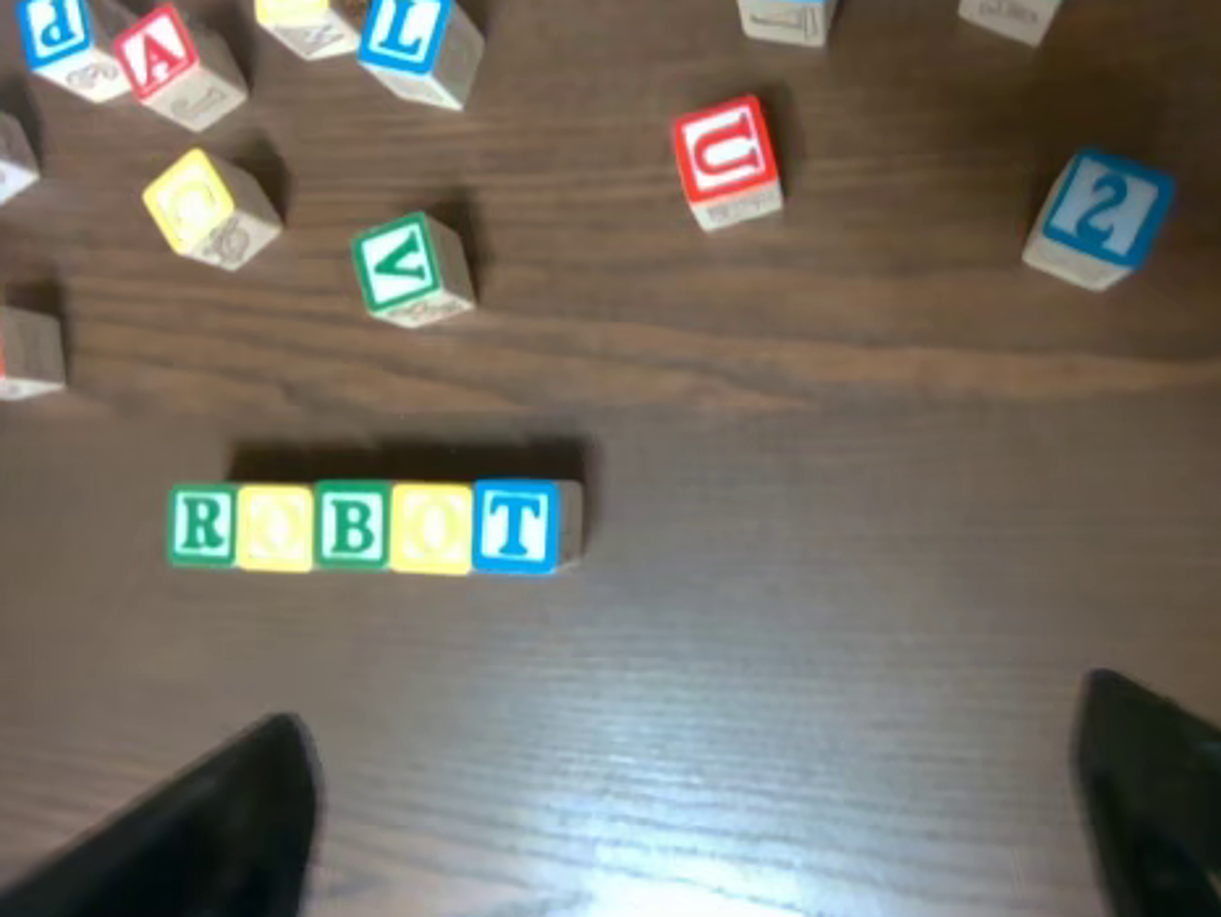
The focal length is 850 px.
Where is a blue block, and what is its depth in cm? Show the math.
Pixel: (514, 509)
Endpoints: (517, 480), (517, 575)
Size in the image = 575 - 480 = 95 px
True size: about 3.2 cm
Distance = focal length * true size / size in the image = 850 * 3.2 / 95 = 28.6 cm
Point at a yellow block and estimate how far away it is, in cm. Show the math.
Pixel: (428, 506)
Endpoints: (432, 486), (432, 572)
Size in the image = 572 - 486 = 86 px
True size: about 3.0 cm
Distance = focal length * true size / size in the image = 850 * 3.0 / 86 = 29.7 cm
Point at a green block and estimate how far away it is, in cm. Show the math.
Pixel: (200, 501)
Endpoints: (203, 486), (203, 567)
Size in the image = 567 - 486 = 81 px
True size: about 3.0 cm
Distance = focal length * true size / size in the image = 850 * 3.0 / 81 = 31.5 cm
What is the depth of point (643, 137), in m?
0.311
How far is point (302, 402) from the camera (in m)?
0.336
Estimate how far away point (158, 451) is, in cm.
34.8
